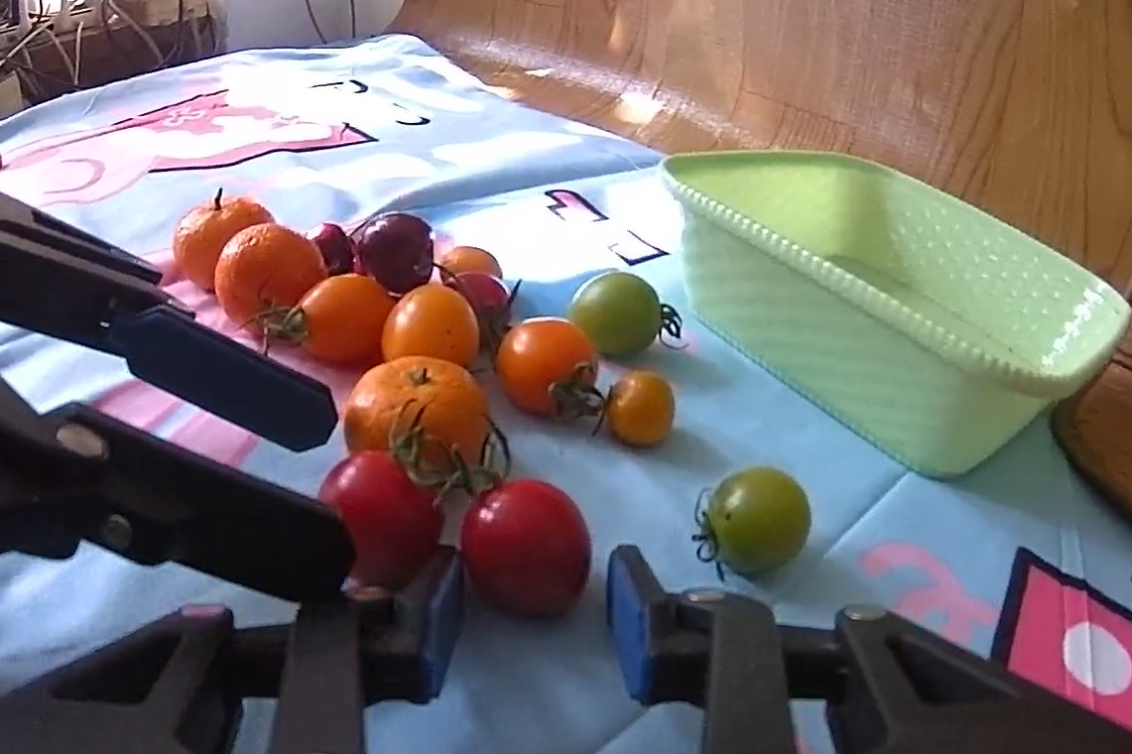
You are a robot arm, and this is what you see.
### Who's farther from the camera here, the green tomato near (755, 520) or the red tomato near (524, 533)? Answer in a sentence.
Checking the green tomato near (755, 520) against the red tomato near (524, 533), the farther from the camera turns out to be the green tomato.

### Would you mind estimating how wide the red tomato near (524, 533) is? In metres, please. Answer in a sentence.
The real-world width of the red tomato near (524, 533) is close to 0.026 m.

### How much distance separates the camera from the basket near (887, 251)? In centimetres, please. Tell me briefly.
The depth of the basket near (887, 251) is 34.1 cm.

